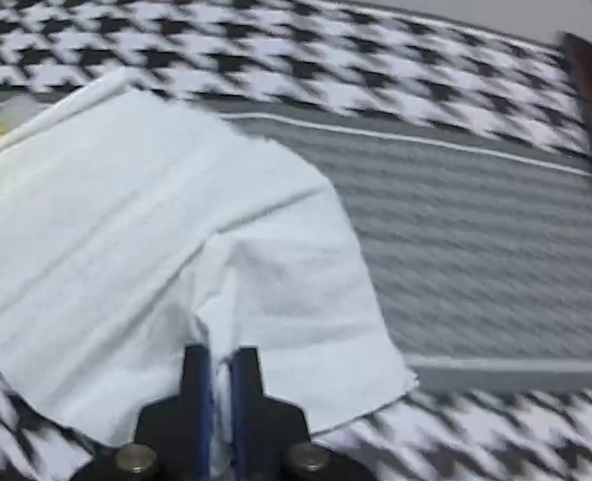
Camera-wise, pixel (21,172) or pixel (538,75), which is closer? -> pixel (21,172)
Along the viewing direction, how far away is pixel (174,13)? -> 0.261 m
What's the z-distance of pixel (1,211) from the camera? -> 0.149 m
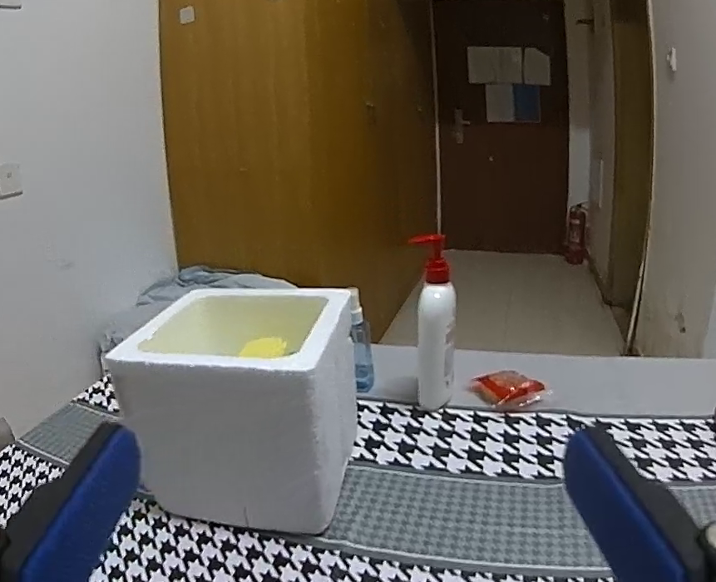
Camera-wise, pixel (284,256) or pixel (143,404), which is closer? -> pixel (143,404)
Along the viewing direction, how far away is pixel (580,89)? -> 3.464 m
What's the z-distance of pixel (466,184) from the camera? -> 3.994 m
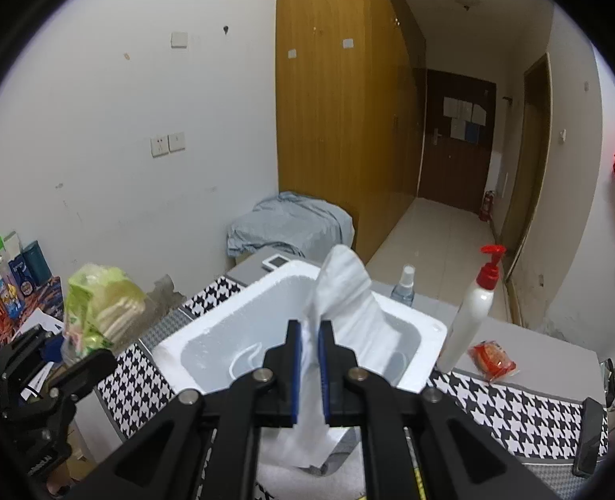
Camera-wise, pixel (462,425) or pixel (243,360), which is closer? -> pixel (462,425)
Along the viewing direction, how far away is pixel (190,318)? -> 0.400 m
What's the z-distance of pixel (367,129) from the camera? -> 1.210 m
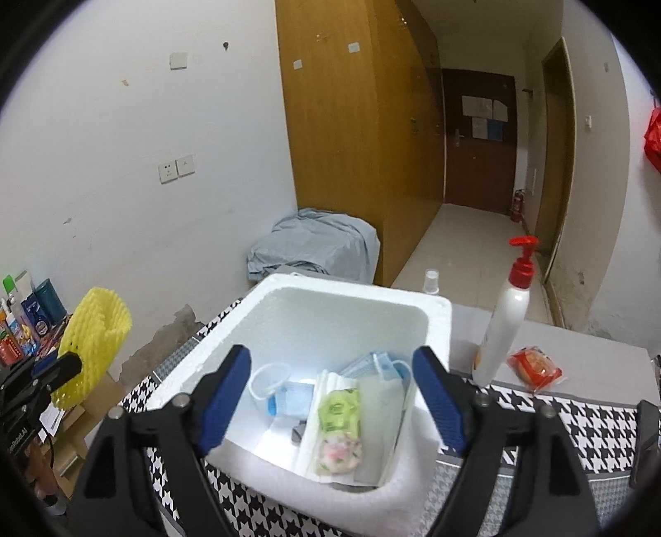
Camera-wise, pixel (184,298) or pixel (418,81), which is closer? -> pixel (184,298)
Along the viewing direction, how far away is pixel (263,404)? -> 0.211 m
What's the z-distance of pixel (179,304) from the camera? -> 1.048 m
